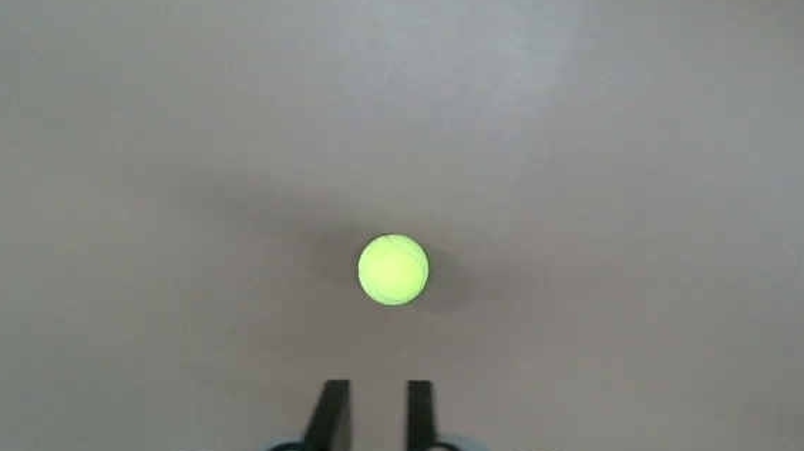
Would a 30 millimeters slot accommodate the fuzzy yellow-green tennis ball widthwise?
nope
